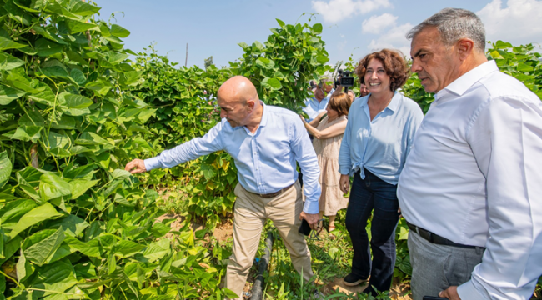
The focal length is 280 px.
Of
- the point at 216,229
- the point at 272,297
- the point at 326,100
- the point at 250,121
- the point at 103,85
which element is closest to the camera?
the point at 103,85

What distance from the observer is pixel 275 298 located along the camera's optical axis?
248cm

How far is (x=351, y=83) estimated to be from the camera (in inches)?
139

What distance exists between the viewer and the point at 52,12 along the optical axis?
1.04 meters

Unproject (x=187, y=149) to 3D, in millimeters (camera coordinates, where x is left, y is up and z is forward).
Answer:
(675, 3, 2250)

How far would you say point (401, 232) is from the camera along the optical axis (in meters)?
2.94

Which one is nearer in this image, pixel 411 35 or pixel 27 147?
pixel 27 147

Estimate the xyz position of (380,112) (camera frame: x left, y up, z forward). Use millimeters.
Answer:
(-881, 298, 2244)

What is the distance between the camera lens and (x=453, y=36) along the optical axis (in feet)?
3.87

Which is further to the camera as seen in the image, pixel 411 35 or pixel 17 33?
pixel 411 35

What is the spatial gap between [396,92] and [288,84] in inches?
45.2

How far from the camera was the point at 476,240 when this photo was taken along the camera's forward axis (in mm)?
1180

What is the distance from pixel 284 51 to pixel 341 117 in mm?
1212

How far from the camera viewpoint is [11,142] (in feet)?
3.54

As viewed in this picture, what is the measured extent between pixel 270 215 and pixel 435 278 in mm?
1245

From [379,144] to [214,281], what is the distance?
1.62m

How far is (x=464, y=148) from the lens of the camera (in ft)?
3.61

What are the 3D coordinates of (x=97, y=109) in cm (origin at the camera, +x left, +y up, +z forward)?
(85, 20, 137)

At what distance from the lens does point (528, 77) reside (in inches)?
109

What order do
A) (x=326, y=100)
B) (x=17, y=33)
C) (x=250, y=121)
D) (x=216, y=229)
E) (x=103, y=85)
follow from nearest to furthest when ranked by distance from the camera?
(x=17, y=33), (x=103, y=85), (x=250, y=121), (x=216, y=229), (x=326, y=100)

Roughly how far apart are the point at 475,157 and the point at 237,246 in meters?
1.76

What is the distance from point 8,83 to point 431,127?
163cm
